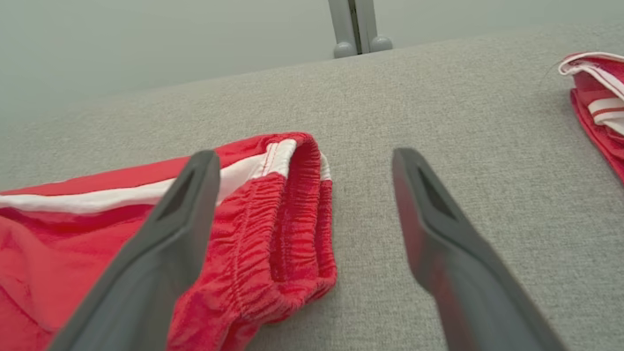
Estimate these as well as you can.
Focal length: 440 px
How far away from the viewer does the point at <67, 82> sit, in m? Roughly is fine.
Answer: 0.93 m
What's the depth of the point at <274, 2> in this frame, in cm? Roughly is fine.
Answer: 78 cm
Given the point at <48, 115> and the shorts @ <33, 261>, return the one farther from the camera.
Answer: the point at <48, 115>
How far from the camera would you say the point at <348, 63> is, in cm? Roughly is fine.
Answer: 45 cm
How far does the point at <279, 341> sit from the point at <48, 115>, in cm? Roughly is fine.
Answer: 45 cm
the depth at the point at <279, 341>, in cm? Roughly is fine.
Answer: 21 cm
